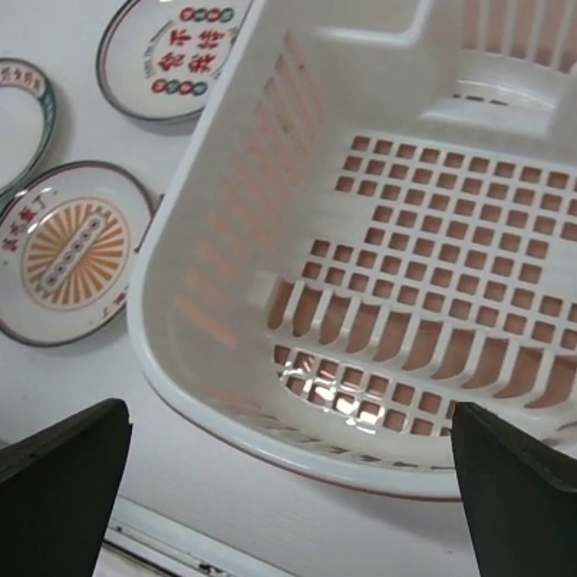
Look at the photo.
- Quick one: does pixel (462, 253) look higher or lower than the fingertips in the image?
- higher
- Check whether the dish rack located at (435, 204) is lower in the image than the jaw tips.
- no
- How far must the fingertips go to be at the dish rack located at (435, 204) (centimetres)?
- 38.1 centimetres
